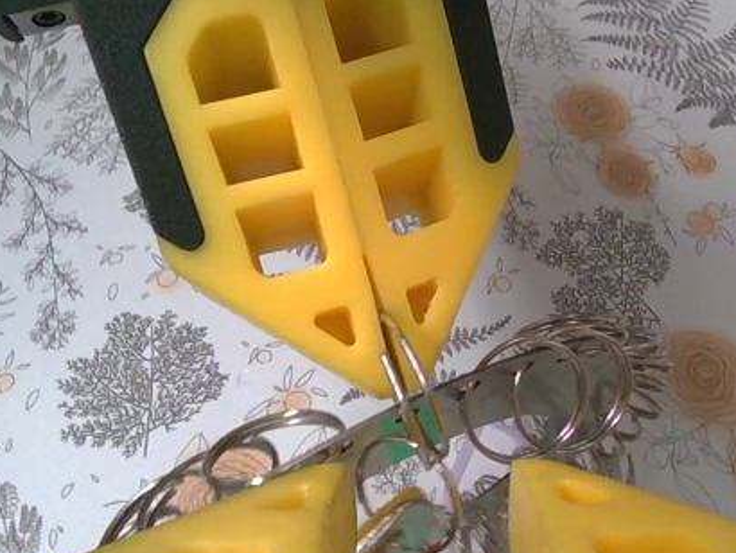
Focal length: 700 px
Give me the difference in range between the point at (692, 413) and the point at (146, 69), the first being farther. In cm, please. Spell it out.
eighteen centimetres
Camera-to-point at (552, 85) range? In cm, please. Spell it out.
thirty-six centimetres
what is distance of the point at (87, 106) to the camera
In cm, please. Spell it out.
thirty-six centimetres
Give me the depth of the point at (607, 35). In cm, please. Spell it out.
thirty-eight centimetres
